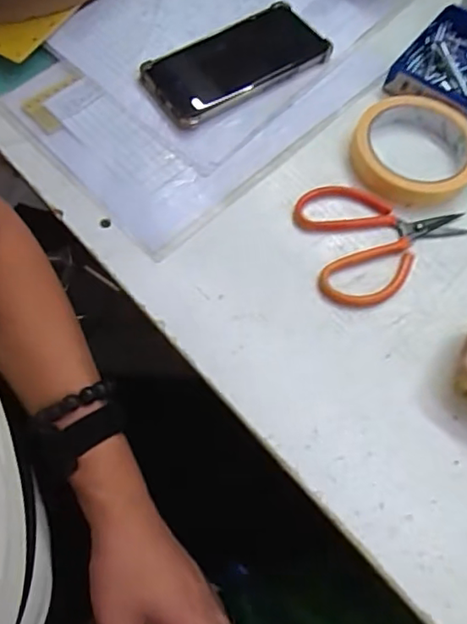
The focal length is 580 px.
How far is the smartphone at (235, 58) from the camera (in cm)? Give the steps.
Opposite edges: (154, 101), (309, 24)
Physical size across the line of sight: about 15.8 cm
Size in the image = sqrt((309 - 154)^2 + (101 - 24)^2) = 173 px
Depth = focal length * physical size / size in the image = 580 * 15.8 / 173 = 53.0 cm
